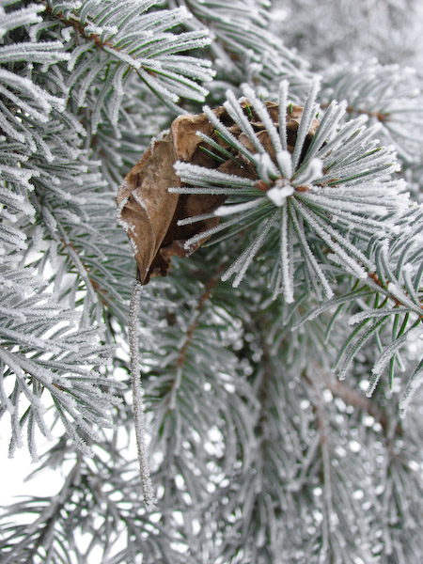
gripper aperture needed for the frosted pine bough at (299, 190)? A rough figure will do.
55 mm.
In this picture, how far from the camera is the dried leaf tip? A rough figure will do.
177 mm.
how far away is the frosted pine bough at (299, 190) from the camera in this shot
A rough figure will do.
157 mm.
